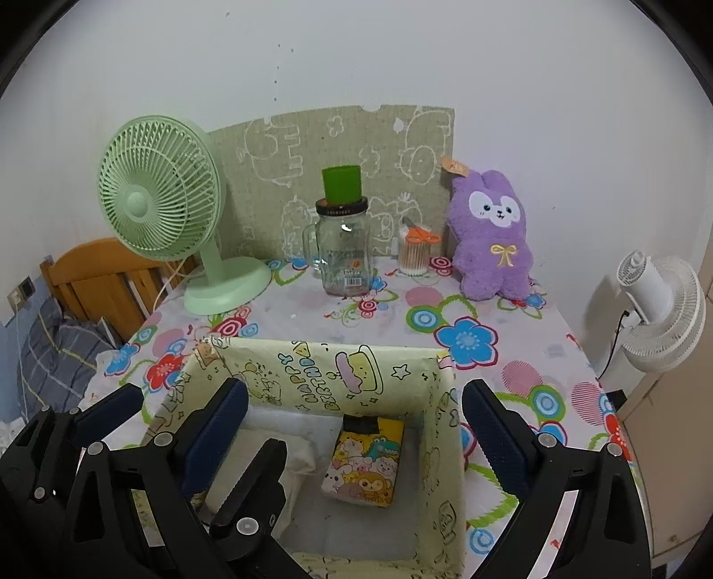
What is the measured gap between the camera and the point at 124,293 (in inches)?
23.99

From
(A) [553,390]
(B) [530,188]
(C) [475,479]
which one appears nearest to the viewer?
(C) [475,479]

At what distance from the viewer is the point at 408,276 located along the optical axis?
1.499 ft

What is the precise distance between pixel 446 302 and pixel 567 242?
36.4 centimetres

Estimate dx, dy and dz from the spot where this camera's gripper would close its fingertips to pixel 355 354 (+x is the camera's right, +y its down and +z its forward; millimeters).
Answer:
(-1, -2, 61)

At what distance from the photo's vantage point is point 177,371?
30.2 cm

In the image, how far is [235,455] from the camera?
185 millimetres

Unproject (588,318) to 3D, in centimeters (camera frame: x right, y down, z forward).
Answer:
(65.9, 3.6, 56.4)

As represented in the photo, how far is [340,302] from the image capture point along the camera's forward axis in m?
0.407

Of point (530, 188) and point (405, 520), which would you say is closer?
point (405, 520)

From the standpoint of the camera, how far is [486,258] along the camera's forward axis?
36.1 cm

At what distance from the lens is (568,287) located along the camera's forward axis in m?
0.520

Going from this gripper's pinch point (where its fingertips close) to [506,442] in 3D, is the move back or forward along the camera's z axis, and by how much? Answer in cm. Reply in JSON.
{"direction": "back", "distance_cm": 5.8}

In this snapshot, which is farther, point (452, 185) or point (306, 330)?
point (452, 185)

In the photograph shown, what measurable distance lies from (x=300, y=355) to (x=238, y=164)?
42.6 centimetres

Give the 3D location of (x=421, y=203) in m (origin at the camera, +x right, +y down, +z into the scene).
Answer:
(0.121, -0.184, 0.461)

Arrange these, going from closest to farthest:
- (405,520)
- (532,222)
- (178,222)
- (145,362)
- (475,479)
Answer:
(405,520) < (475,479) < (178,222) < (145,362) < (532,222)

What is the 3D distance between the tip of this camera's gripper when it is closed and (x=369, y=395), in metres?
0.086

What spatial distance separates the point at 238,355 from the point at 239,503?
15.7 cm

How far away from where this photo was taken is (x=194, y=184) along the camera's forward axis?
10.27 inches

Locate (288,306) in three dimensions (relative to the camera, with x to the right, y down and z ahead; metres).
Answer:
(-0.100, 0.002, 0.407)

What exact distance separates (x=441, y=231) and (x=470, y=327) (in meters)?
0.222

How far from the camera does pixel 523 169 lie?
1.290ft

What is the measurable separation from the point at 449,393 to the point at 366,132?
422 millimetres

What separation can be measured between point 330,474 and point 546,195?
0.574 metres

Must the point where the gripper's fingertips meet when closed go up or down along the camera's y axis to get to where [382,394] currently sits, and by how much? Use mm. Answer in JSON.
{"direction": "down", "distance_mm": 33}

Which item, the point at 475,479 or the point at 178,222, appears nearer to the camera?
the point at 475,479
